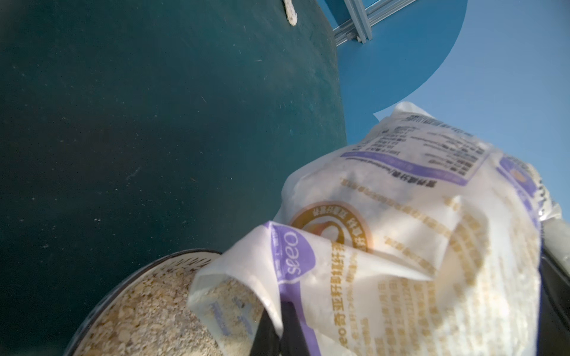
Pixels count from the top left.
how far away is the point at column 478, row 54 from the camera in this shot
The camera is 480 millimeters from the point at column 478, row 54.

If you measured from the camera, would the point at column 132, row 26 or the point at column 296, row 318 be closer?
Going with the point at column 296, row 318.

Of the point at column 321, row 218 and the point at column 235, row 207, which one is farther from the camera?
The point at column 235, row 207 lies farther out.

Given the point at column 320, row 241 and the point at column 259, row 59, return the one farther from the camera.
The point at column 259, row 59 is further away.

